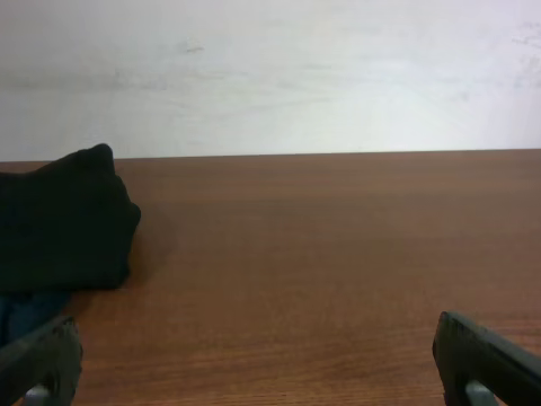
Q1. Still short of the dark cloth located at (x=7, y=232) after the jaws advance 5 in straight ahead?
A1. Yes.

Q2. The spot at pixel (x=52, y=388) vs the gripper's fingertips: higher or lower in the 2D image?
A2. Lower.

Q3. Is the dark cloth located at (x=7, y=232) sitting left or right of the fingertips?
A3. Left.

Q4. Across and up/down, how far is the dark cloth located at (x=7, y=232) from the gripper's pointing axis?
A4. Left 9.6 in / down 4.2 in.

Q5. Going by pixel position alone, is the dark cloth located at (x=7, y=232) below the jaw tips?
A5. No.

